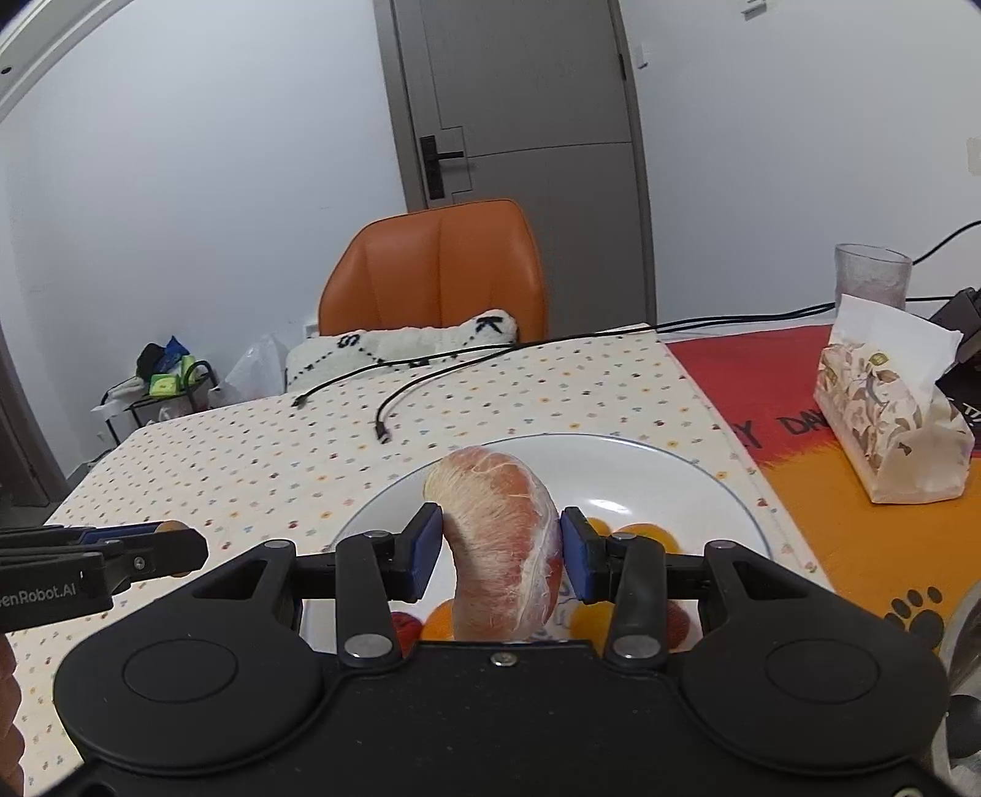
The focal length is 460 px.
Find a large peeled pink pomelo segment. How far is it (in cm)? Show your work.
Position in the image: (506, 540)
Endpoints: (452, 553), (559, 531)
Apparent size = √((559 − 452)² + (553 − 531)²) = 109 px
Real size ≈ 3.2 cm
Depth = focal length × real size / apparent size = 460 × 3.2 / 109 = 13.5 cm
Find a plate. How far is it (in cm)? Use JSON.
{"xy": [675, 485], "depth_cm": 22.6}
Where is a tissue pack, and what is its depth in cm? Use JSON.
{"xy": [889, 417], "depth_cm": 20.2}
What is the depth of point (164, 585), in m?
0.242
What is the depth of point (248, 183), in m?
1.405
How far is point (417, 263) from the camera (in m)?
0.859
